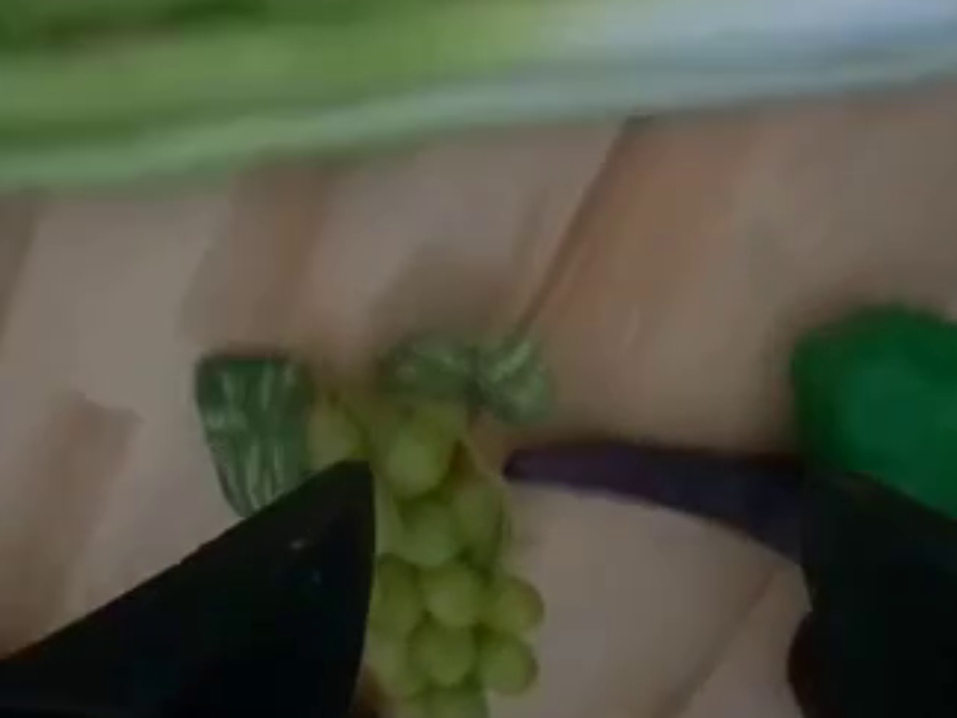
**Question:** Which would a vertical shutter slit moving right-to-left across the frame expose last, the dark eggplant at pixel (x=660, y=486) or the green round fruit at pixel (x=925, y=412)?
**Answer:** the dark eggplant

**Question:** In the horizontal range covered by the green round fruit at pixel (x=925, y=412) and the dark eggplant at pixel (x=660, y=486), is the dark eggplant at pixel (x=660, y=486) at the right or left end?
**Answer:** left

